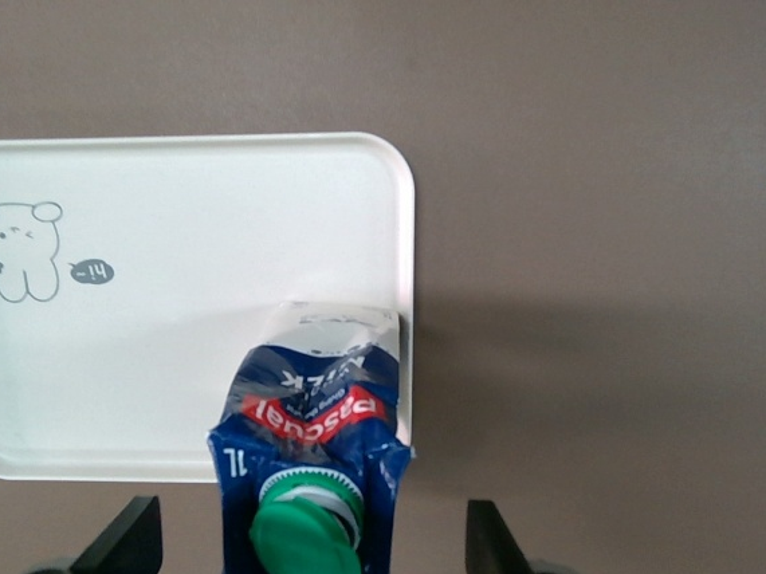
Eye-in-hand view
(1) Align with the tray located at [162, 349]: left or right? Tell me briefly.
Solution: Pretty sure it's left.
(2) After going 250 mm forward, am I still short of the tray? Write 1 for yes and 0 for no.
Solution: 0
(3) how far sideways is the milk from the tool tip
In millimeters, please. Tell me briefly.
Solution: 3 mm to the left, more or less.
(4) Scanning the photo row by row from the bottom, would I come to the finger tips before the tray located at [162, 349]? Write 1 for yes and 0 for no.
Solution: 1.
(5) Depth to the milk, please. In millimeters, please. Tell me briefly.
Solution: I'd estimate 167 mm.
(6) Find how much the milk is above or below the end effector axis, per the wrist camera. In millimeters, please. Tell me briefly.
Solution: Roughly 29 mm up.
